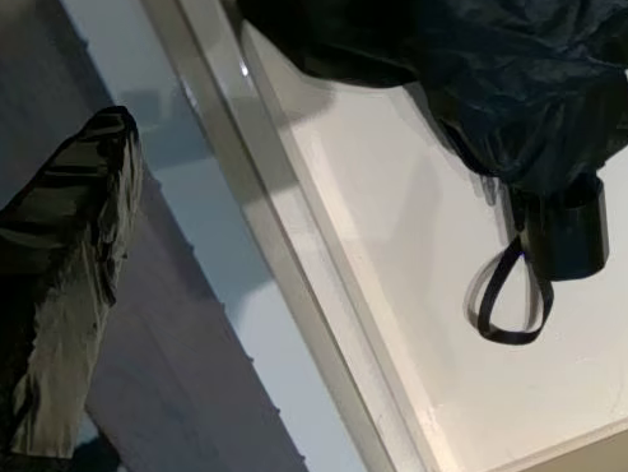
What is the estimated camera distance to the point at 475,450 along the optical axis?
0.44 m

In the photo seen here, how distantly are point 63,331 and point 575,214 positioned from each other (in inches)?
10.99

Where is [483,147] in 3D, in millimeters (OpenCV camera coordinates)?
(65, -34, 310)

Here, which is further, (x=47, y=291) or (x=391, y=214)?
(x=391, y=214)

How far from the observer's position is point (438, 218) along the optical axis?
0.38 meters

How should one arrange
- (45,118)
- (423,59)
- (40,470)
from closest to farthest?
1. (40,470)
2. (423,59)
3. (45,118)

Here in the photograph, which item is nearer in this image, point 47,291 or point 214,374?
point 47,291

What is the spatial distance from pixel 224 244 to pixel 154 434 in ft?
1.90

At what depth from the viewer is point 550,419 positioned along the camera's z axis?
43.9 cm

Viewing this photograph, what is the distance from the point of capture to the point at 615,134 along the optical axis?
323 millimetres

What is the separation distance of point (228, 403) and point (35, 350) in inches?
27.84

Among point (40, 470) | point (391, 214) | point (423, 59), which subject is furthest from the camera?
point (391, 214)

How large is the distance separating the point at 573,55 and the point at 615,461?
263 millimetres

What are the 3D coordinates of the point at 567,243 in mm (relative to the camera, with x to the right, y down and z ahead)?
(108, 3, 345)

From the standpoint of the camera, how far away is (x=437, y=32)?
261mm

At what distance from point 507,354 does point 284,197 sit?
0.18 meters

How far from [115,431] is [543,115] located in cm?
58.9

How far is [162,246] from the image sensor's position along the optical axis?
708mm

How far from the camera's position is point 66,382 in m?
0.10

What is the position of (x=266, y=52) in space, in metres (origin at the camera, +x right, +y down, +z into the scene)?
(-0.019, -0.075, 0.336)

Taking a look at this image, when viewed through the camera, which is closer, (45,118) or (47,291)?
(47,291)

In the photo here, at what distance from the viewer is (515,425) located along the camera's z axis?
438 mm

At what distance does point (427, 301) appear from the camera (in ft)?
1.31
